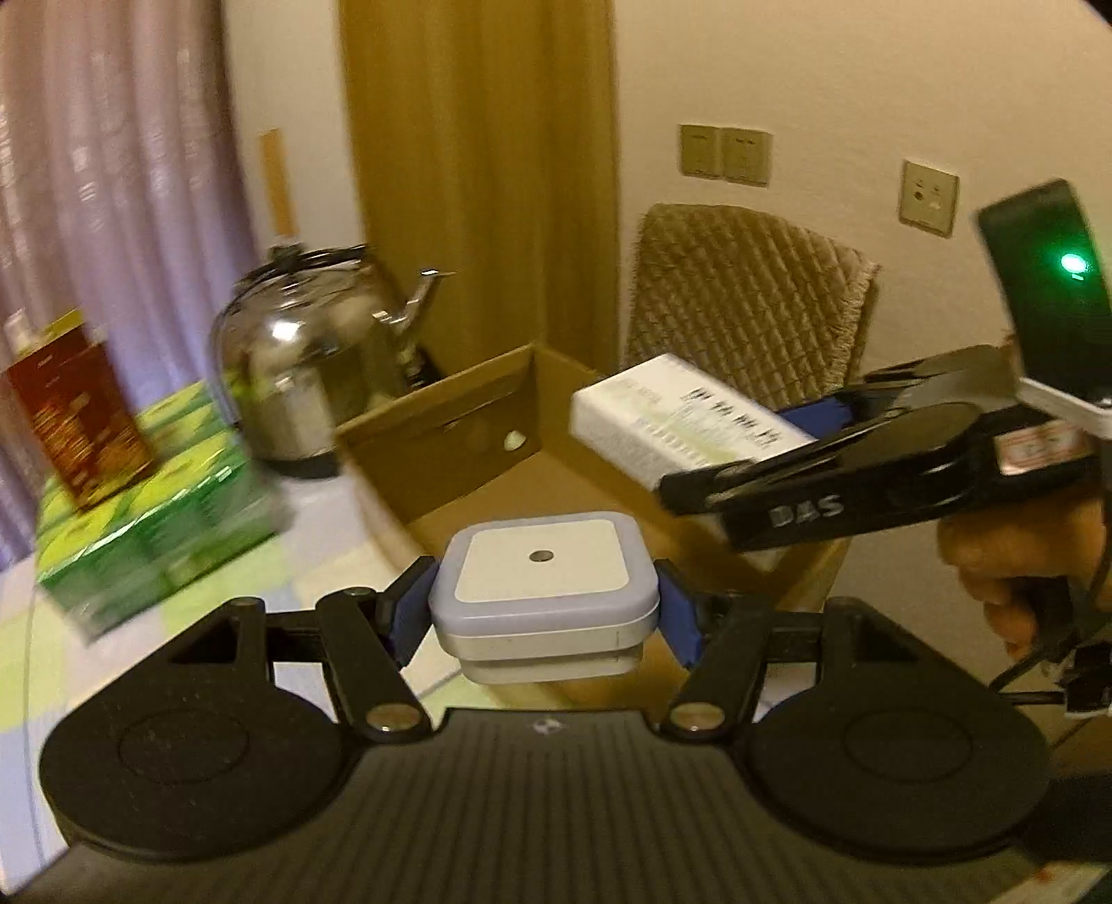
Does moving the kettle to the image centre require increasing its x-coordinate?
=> Yes
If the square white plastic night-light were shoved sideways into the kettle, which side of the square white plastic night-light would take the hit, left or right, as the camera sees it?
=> Left
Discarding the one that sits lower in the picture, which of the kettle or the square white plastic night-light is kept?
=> The kettle
